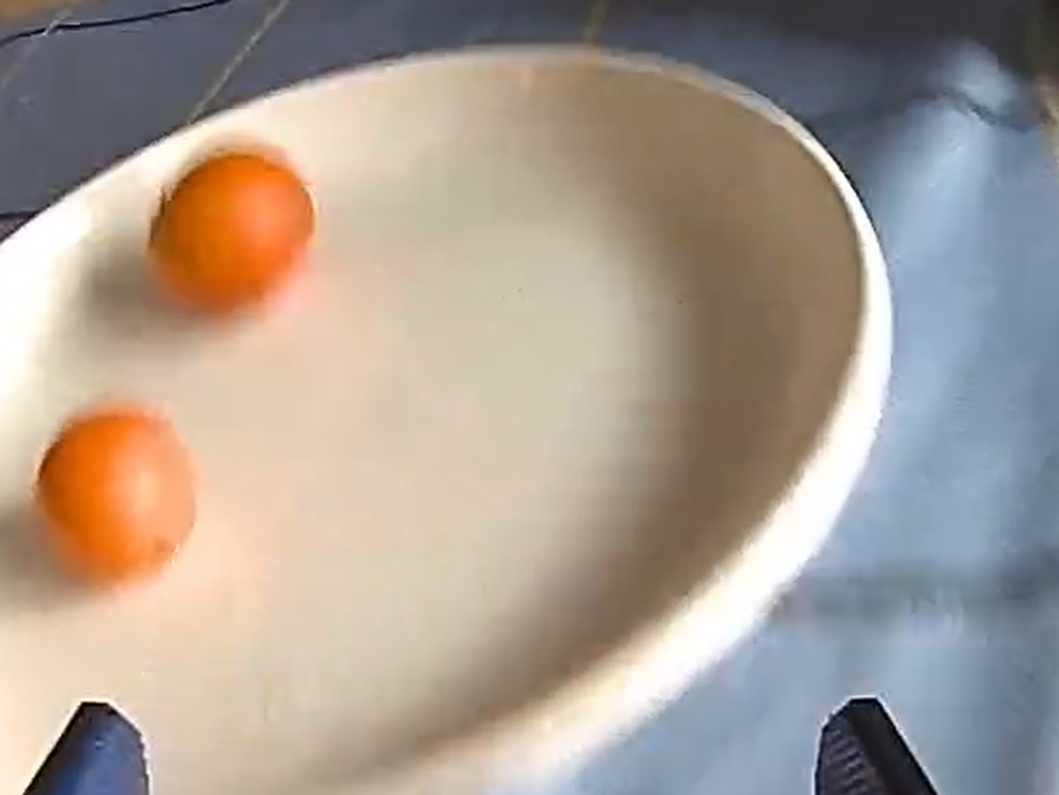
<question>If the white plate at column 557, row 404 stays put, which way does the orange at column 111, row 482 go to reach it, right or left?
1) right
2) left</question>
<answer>1) right</answer>
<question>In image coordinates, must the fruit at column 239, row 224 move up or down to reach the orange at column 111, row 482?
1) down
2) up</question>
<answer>1) down</answer>
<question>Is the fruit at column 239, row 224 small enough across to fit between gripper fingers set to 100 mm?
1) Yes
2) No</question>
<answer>1) Yes</answer>
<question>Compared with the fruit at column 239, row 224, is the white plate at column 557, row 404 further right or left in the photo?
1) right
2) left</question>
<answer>1) right</answer>
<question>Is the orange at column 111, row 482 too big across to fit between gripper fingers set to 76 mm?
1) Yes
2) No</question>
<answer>2) No</answer>
